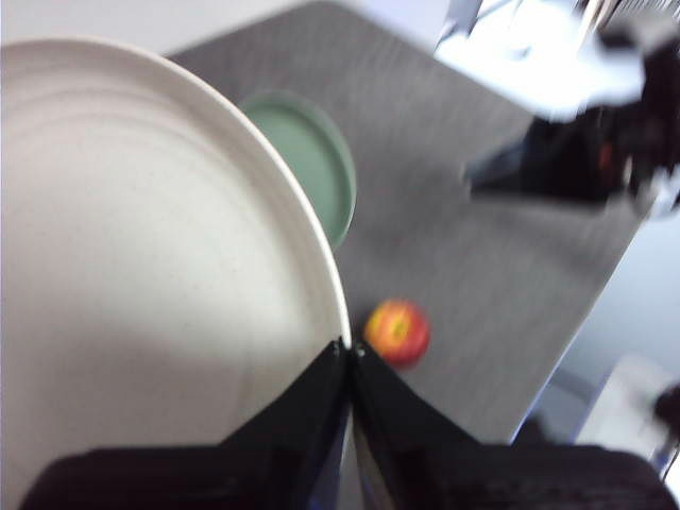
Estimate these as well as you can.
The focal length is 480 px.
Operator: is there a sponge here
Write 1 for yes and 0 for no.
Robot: 0
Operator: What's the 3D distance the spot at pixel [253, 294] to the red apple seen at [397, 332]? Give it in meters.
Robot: Around 0.353 m.
